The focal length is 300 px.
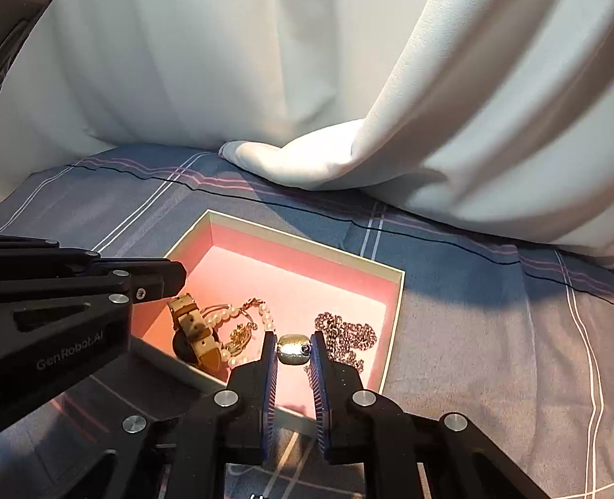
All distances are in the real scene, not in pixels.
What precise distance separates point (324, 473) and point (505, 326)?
0.23m

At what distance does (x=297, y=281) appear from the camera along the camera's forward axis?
0.960ft

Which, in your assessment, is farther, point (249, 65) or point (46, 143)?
point (46, 143)

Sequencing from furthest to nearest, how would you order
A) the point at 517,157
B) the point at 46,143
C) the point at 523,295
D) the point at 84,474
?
the point at 46,143
the point at 523,295
the point at 517,157
the point at 84,474

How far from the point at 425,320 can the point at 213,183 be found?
1.096 feet

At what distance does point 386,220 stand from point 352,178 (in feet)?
0.24

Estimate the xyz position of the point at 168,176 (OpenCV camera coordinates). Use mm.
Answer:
(-213, -115, 424)

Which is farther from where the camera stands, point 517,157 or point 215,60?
point 215,60

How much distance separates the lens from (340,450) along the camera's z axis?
0.196ft

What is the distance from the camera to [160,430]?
0.06 meters

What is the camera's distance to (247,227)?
0.28 m

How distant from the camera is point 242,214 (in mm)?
365

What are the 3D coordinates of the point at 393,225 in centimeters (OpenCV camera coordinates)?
(10.6, -3.0, 36.0)

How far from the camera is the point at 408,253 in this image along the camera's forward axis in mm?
327

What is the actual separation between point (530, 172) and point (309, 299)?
253mm

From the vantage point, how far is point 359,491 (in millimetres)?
154

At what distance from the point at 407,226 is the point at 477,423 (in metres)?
0.24

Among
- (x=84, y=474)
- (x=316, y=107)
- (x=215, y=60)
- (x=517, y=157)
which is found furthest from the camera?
(x=316, y=107)

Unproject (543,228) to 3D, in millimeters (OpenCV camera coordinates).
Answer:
(287, -29, 282)

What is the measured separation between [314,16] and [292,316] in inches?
12.52

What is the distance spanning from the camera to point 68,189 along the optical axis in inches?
16.09

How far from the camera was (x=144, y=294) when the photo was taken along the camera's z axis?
0.11 metres

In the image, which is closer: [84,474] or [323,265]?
[84,474]
